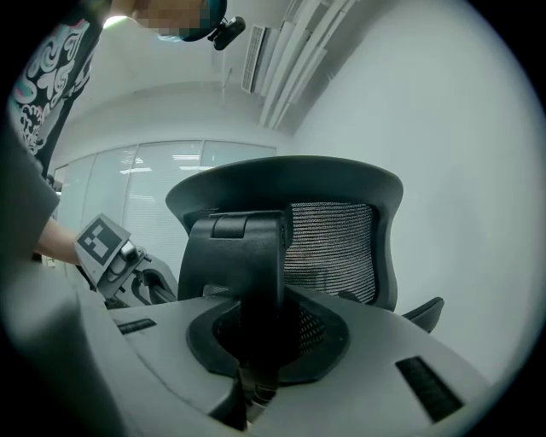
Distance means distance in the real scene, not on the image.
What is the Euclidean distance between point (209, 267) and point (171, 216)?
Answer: 1.78 metres.
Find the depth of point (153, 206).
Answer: 1.30 metres.
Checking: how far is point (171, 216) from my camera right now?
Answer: 1.37 metres.
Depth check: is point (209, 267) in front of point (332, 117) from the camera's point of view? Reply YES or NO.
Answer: YES.
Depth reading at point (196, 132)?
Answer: 1.51 metres.
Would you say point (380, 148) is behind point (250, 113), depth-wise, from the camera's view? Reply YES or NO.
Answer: NO.
